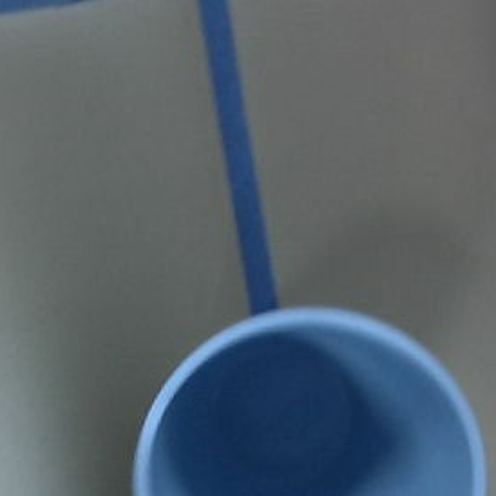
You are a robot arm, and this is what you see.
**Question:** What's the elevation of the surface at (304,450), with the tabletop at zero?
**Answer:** Approx. 0 centimeters.

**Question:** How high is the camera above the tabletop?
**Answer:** Approx. 29 centimeters.

